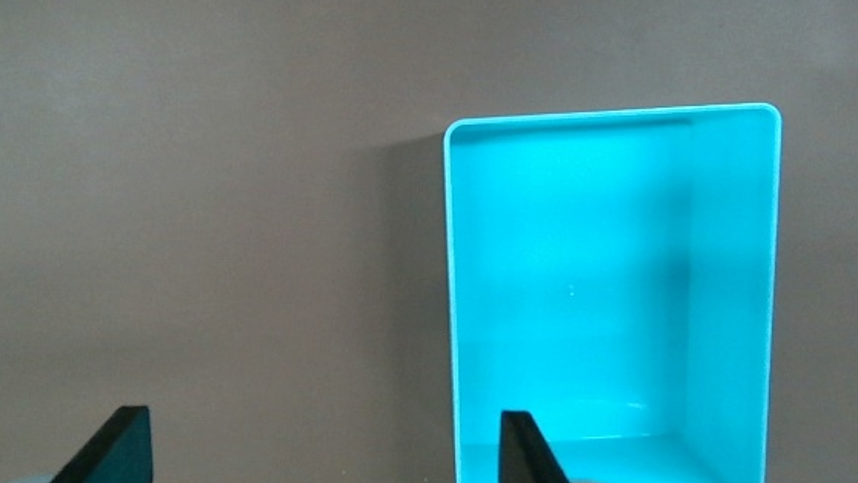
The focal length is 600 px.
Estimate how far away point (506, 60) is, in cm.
51.6
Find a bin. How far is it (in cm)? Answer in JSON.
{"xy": [611, 314], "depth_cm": 54.2}
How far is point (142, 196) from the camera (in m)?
0.538
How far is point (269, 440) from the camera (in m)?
0.566
